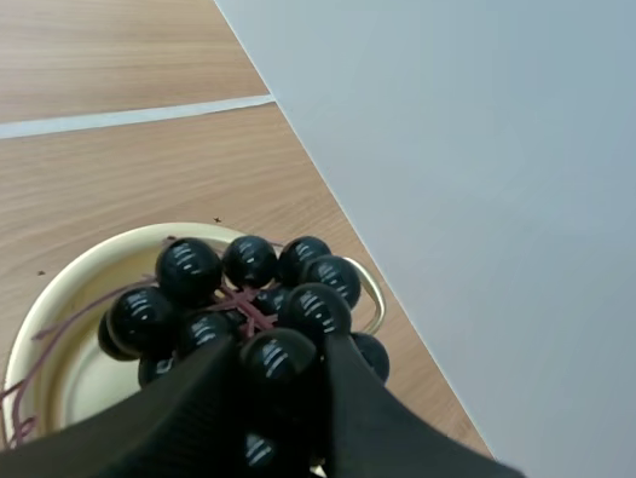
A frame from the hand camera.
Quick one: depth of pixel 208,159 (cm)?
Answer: 38.1 centimeters
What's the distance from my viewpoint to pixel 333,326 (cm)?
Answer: 12.4 centimeters
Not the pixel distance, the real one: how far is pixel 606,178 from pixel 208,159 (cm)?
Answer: 28.1 centimeters
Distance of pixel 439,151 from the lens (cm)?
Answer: 32.8 centimeters
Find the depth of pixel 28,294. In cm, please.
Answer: 27.4 centimeters
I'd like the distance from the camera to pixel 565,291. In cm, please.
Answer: 28.7 centimeters
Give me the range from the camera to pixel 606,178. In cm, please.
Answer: 25.1 centimeters
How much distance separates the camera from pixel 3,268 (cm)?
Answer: 27.4 centimeters
